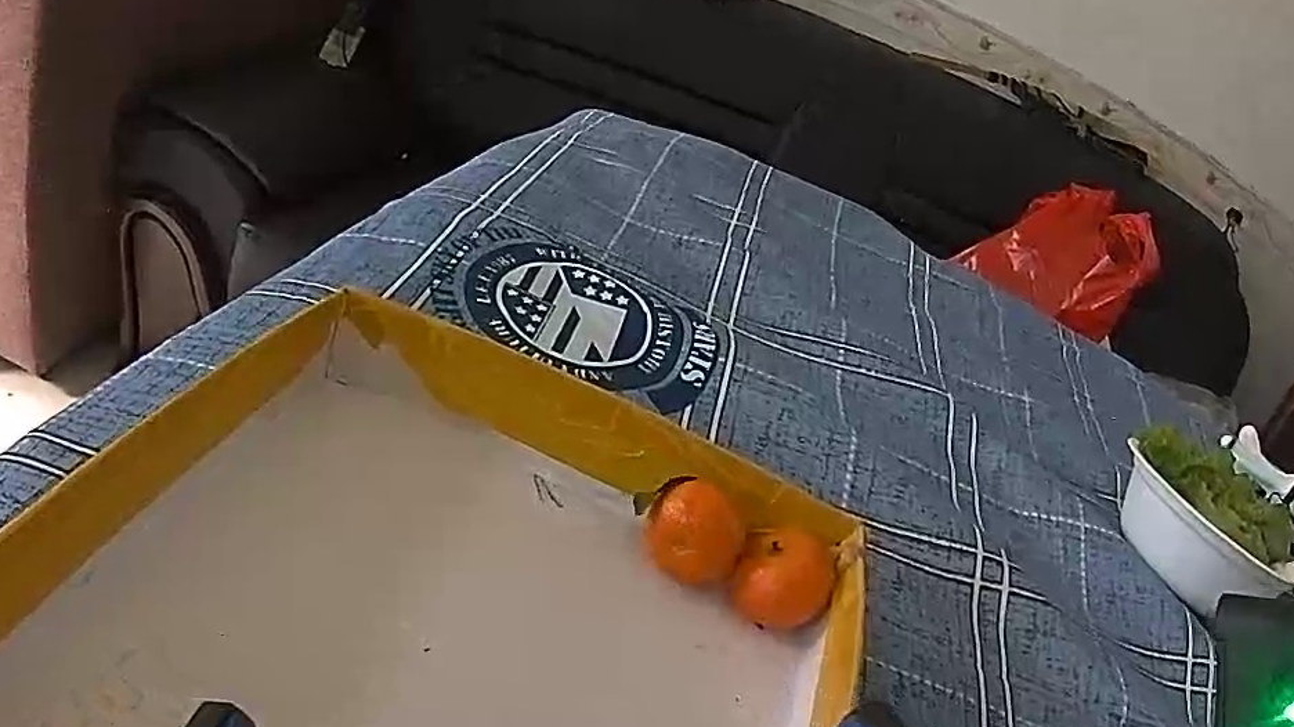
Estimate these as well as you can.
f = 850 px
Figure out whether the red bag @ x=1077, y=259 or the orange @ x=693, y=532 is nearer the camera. The orange is closer to the camera.
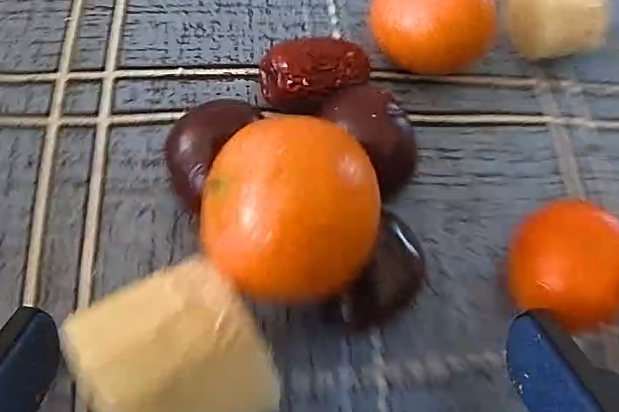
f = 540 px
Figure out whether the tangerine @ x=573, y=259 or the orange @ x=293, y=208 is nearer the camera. The orange is closer to the camera.
